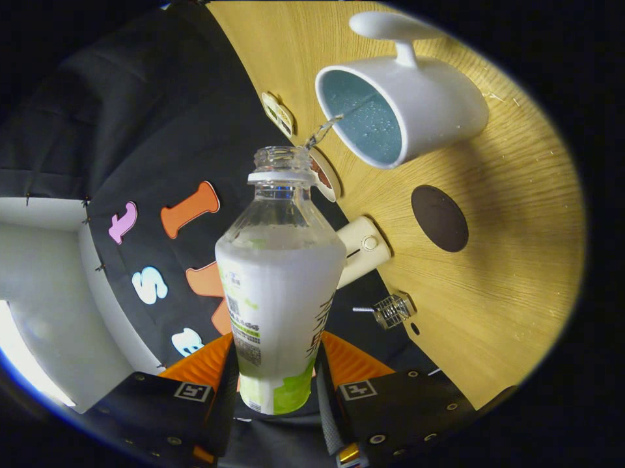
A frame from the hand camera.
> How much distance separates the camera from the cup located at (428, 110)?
approx. 58 mm
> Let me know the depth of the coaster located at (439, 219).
approx. 214 mm
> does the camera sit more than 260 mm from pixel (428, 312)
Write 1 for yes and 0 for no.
1
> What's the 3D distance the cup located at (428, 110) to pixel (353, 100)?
approx. 58 mm
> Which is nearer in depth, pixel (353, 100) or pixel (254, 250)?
pixel (254, 250)
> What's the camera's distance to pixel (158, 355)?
approx. 865 mm
